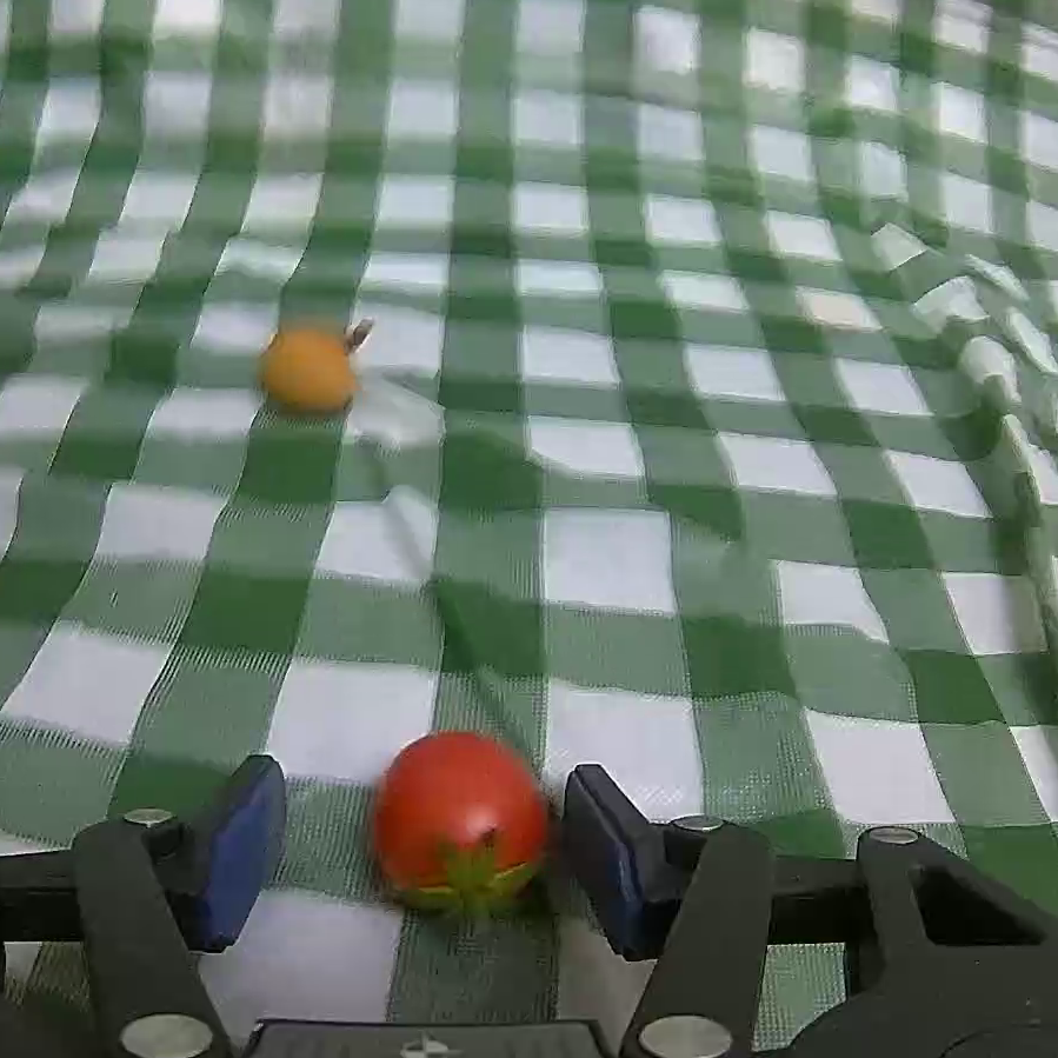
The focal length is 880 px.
To make the red cherry tomato at (463, 825) as far from the camera as the small orange fruit at (307, 366), which way would the red cherry tomato at (463, 825) need to move, toward the camera or away from the camera? Format: JSON
=> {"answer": "away from the camera"}
Which would a tape measure from the camera show a bigger reading for, the red cherry tomato at (463, 825) or the small orange fruit at (307, 366)? Format: JSON
=> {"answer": "the small orange fruit"}
If y grows downward from the top of the photo, does the small orange fruit at (307, 366) have a smaller y than the red cherry tomato at (463, 825)? Format: JSON
=> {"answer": "yes"}
